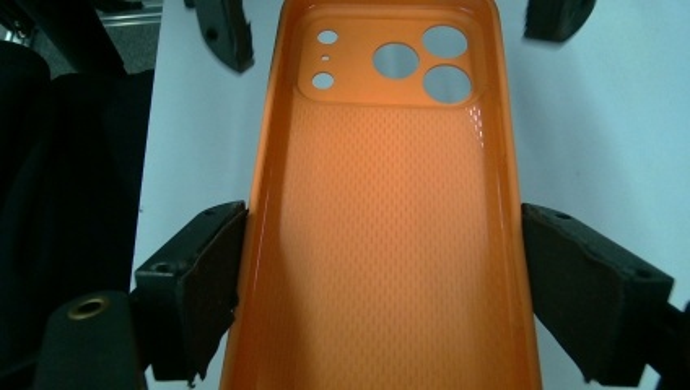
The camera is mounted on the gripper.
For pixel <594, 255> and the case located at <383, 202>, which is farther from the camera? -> the case located at <383, 202>
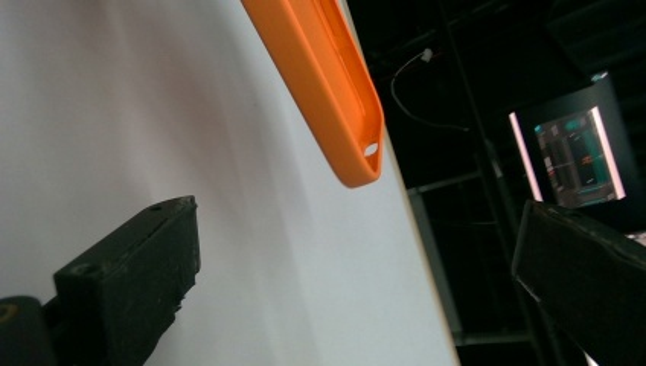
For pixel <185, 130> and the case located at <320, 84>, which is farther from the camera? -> pixel <185, 130>
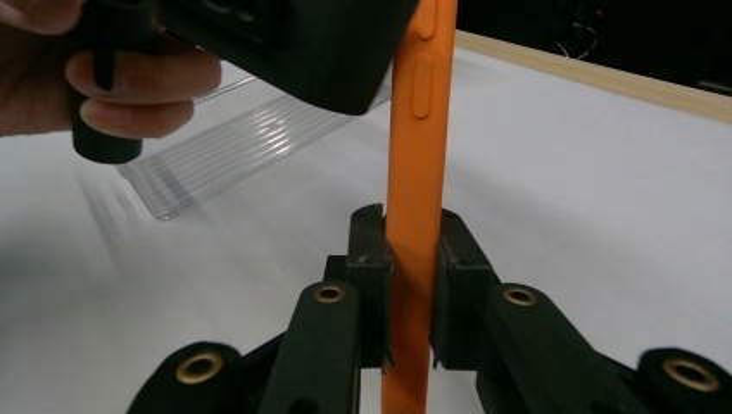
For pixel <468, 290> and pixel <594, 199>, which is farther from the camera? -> pixel <594, 199>
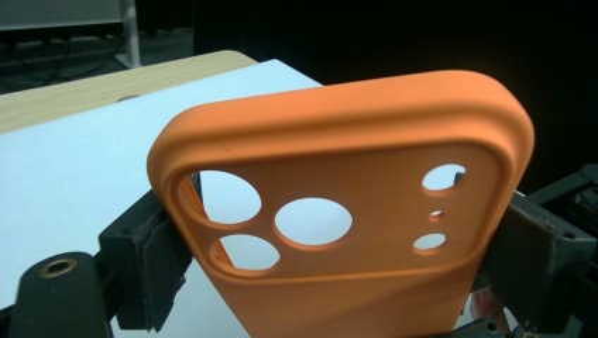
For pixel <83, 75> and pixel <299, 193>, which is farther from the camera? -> pixel <83, 75>
